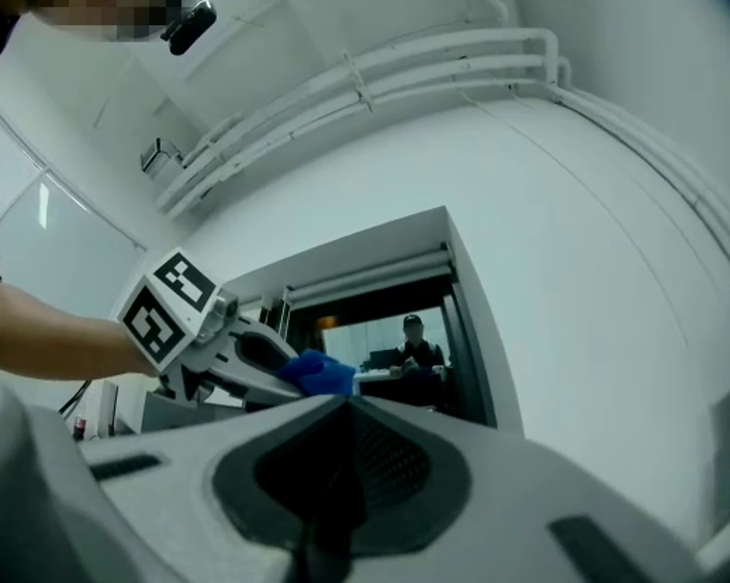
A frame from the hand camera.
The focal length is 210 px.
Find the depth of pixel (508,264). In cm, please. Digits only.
46.5
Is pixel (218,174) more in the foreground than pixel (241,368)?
No
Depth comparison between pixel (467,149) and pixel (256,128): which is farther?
pixel (256,128)
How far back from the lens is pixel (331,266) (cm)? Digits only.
83.8
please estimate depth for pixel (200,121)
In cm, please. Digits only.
140.2
